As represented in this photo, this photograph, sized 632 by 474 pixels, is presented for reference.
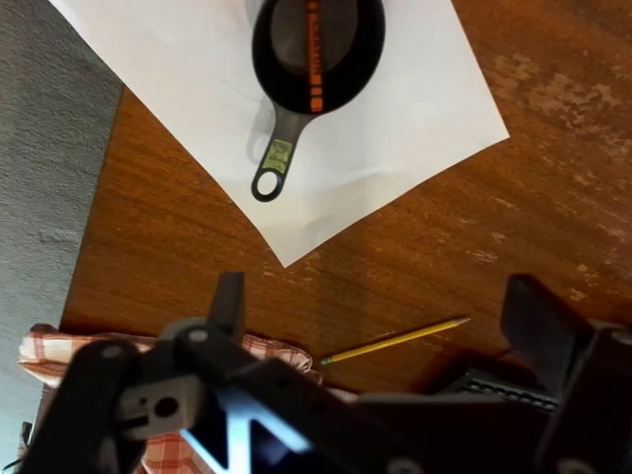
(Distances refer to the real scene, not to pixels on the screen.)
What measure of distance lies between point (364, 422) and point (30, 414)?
2.196 metres

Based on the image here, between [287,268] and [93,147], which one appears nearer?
[287,268]

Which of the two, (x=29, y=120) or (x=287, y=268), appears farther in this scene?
(x=29, y=120)

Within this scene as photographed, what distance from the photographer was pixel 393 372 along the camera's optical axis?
0.584 m

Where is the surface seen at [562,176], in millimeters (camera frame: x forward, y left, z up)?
(426, -208, 51)

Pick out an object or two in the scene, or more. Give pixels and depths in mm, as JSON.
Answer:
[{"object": "orange-brown crayon", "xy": [316, 62], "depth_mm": 317}]

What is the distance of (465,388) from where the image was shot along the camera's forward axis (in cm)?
56.7

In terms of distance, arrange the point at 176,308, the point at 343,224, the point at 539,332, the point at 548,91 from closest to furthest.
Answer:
the point at 539,332 → the point at 548,91 → the point at 343,224 → the point at 176,308

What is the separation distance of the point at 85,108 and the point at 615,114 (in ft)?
3.503

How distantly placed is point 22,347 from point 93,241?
163mm

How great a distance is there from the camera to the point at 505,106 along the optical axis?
380mm

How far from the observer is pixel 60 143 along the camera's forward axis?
114.4 cm

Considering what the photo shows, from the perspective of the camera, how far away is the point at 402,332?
539 mm

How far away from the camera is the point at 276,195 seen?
0.374 meters

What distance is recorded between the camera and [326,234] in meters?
0.444

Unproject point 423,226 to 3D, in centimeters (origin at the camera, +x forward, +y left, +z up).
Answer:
(44.9, -9.7, 0.9)

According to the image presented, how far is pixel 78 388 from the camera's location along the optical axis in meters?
0.092
